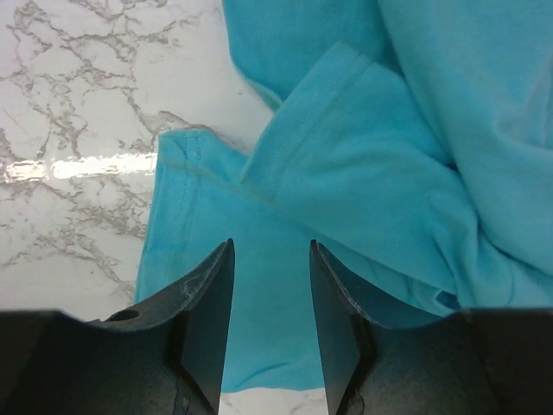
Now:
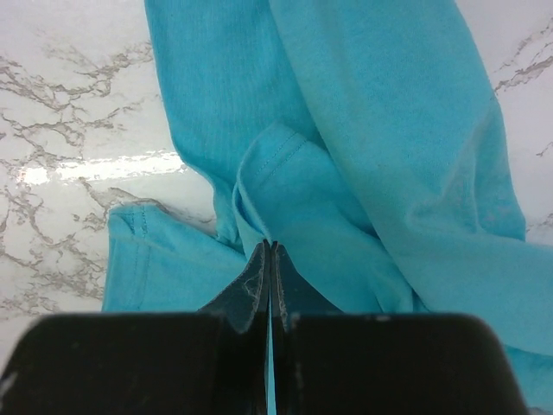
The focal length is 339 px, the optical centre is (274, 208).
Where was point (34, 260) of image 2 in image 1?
[73, 191]
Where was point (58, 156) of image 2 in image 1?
[107, 73]
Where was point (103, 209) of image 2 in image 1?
[151, 135]
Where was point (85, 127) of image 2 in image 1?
[137, 41]
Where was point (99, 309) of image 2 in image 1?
[141, 250]
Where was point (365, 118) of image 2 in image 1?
[451, 20]
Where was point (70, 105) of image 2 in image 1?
[123, 15]
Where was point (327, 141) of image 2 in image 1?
[405, 50]
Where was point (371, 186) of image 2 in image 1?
[454, 94]
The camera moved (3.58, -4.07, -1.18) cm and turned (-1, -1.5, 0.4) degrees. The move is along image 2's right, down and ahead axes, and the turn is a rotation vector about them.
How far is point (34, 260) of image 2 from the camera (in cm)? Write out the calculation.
Match in image 1: (73, 191)
Lens distortion: small
Without the rotation = (73, 191) rotated by (1, 1.5, -0.4) degrees = (84, 187)
Disparity in y = 187 - 260 = -73 px
Pixels from centre = 187 - 208 = -21 px
Depth = (focal length * move down - pixels from centre * move ahead) / disparity = (339 * (-4.07) - (-21) * (-1.18)) / (-73) = (-1379.73 - 24.78) / (-73) = -1404.51 / (-73) = 19.2 cm
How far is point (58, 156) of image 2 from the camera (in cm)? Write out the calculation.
Match in image 1: (107, 73)
Lens distortion: small
Without the rotation = (107, 73) rotated by (1, 1.5, -0.4) degrees = (116, 69)
Disparity in y = 69 - 156 = -87 px
Pixels from centre = 69 - 208 = -139 px
Depth = (focal length * move down - pixels from centre * move ahead) / disparity = (339 * (-4.07) - (-139) * (-1.18)) / (-87) = (-1379.73 - 164.02) / (-87) = -1543.75 / (-87) = 17.7 cm
